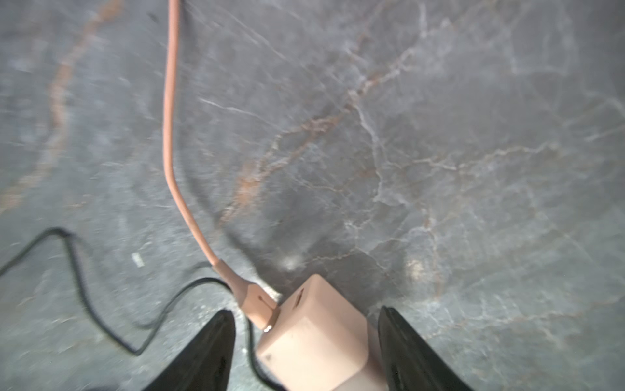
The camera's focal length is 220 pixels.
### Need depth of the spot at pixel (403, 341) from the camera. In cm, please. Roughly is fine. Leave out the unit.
7

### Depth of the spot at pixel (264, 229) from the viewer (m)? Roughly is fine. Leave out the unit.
0.11

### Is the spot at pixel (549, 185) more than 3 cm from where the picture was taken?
yes

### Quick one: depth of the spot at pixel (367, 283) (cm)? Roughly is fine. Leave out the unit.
11

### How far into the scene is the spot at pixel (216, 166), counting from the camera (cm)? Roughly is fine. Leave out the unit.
11

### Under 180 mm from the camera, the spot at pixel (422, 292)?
yes

